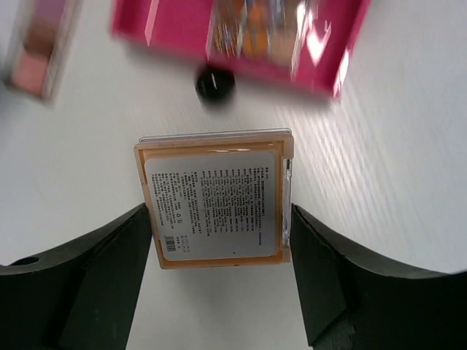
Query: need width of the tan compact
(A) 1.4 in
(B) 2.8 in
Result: (B)
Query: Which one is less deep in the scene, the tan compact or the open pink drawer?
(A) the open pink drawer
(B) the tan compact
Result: (B)
